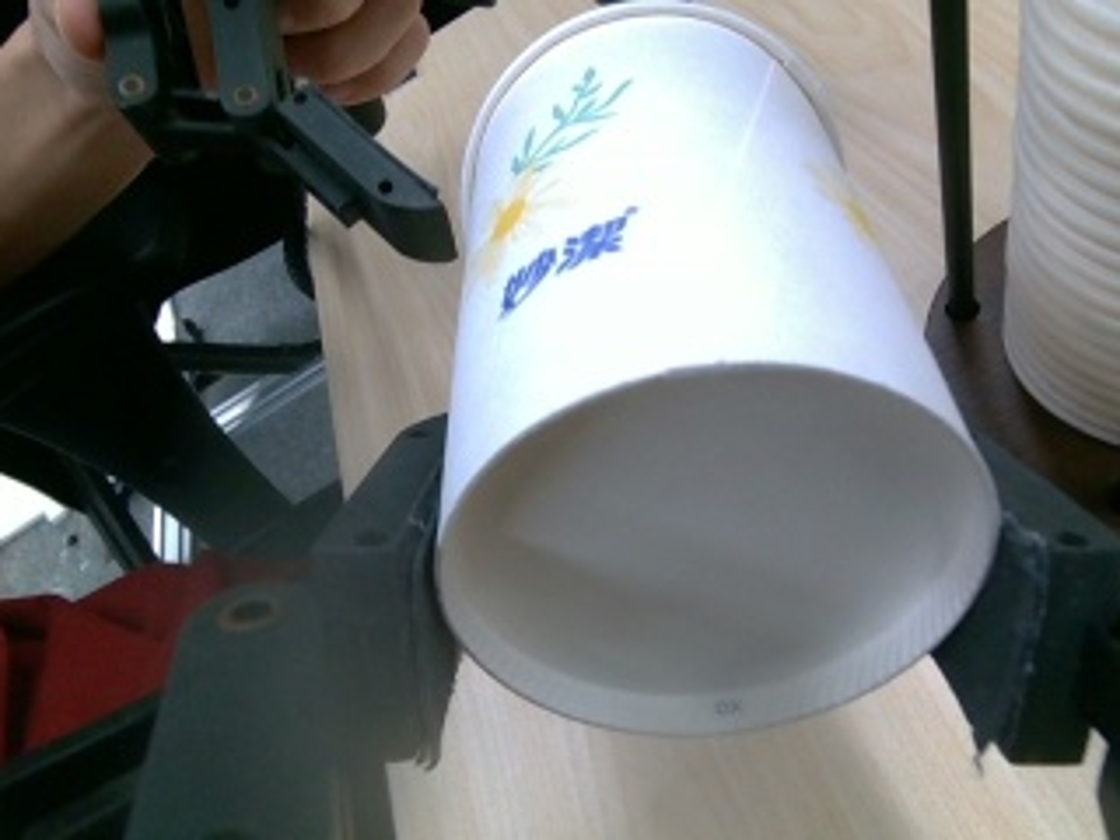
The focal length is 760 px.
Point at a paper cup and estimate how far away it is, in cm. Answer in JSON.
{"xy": [722, 516], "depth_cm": 6.6}
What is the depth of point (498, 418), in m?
0.061
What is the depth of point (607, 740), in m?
0.189
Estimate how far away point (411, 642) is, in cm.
6.6
